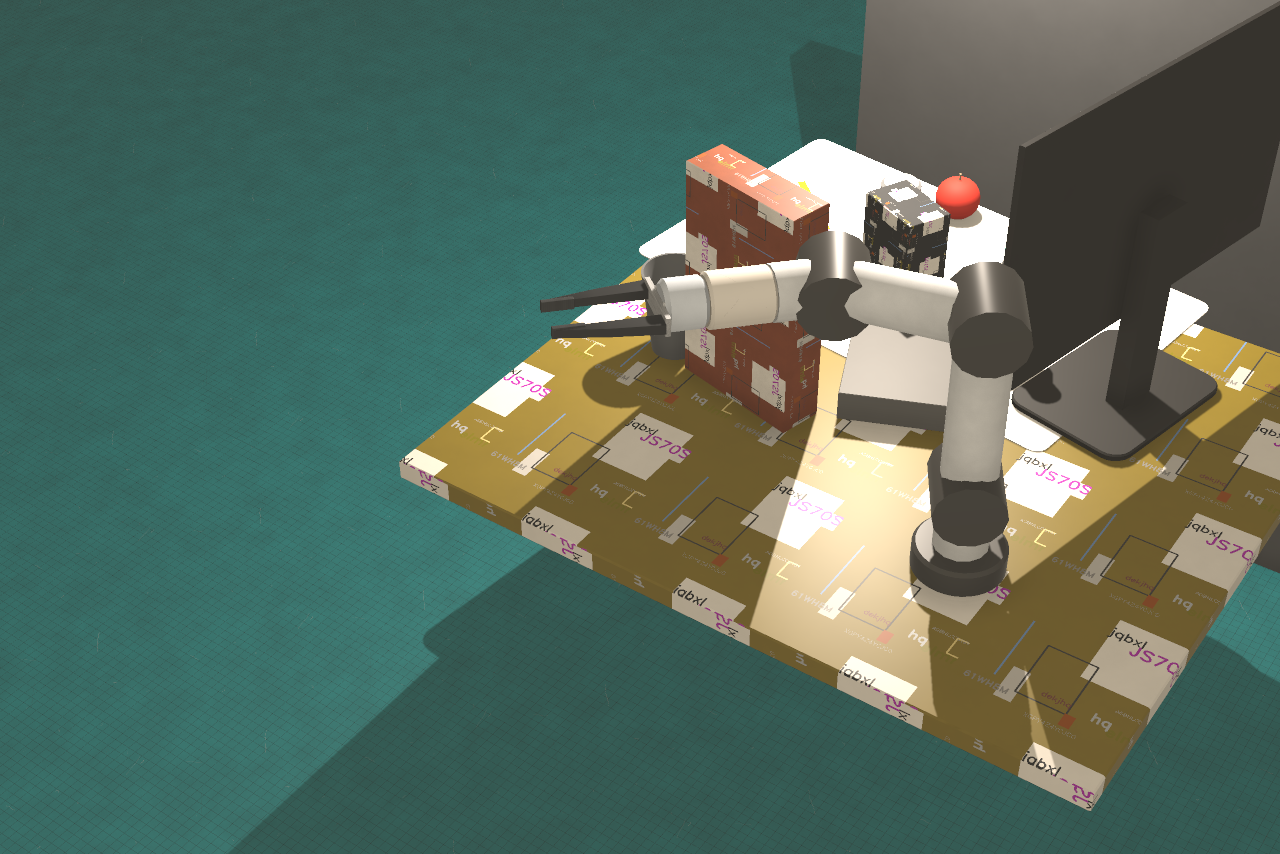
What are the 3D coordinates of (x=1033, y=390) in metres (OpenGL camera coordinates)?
(0.481, 0.045, -2.293)

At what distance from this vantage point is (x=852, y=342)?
7.622ft

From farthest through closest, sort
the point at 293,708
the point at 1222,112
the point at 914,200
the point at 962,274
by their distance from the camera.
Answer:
the point at 293,708
the point at 914,200
the point at 1222,112
the point at 962,274

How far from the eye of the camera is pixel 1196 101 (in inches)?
81.79

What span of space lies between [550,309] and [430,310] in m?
1.638

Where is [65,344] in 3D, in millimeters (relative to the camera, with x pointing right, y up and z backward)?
(-1057, 152, -3453)

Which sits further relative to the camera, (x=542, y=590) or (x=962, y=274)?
(x=542, y=590)

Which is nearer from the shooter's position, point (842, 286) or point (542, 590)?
point (842, 286)

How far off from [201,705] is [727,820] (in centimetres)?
79.5

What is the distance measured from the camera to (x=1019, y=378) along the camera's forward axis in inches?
82.52

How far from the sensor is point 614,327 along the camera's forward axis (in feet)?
6.156

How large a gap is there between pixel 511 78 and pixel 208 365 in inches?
46.17

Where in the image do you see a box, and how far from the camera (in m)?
(750,233), 2.131 m

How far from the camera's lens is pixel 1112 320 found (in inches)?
86.19

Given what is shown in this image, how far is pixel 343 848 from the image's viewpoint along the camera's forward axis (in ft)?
8.358

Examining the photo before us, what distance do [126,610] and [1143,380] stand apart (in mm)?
1583

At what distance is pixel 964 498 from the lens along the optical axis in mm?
1950

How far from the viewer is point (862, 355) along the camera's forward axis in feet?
7.553
